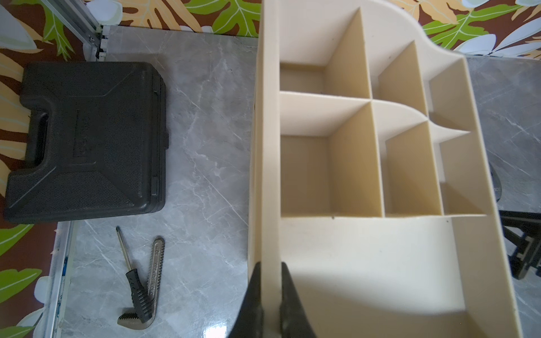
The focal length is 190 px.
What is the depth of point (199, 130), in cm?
36.7
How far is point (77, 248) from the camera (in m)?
0.308
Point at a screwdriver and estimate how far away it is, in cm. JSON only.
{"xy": [139, 296], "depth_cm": 28.8}
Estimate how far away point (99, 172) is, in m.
0.273
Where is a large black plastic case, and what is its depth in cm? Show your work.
Pixel: (93, 173)
Edge pixels: (86, 62), (86, 218)
Apparent size = 218 - 62 = 156 px
Real size ≈ 22.7 cm
Distance from the camera = focal length * real size / apparent size = 190 * 22.7 / 156 = 27.6 cm
